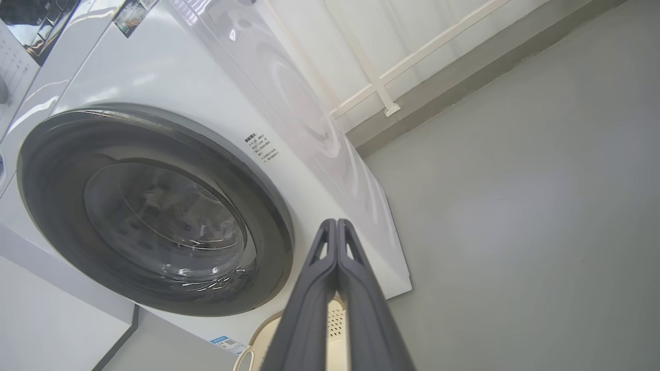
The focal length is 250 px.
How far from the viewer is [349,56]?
1029 mm

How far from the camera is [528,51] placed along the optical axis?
908 millimetres

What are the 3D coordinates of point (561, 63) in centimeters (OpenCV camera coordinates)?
(78.5, -41.6, 80.6)

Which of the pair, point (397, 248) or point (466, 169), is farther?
point (466, 169)

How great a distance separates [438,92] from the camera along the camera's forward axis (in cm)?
102.3

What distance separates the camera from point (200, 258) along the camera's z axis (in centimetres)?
53.7

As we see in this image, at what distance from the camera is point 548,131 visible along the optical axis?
650 millimetres

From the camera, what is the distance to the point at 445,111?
1.041 meters

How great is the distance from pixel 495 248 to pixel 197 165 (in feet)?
1.921

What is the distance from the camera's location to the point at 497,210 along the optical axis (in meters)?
0.585

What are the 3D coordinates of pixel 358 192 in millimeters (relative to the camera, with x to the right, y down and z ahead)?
(65, 16, 551)

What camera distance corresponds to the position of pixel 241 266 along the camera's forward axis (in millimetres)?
484

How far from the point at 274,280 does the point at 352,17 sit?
0.986 meters

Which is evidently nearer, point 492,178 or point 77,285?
point 492,178

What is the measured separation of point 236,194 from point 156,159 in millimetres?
126

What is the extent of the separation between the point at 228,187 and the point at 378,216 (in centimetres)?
36.2

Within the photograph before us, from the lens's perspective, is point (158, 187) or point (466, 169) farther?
point (466, 169)

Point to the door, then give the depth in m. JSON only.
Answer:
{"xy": [56, 205], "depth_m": 0.411}
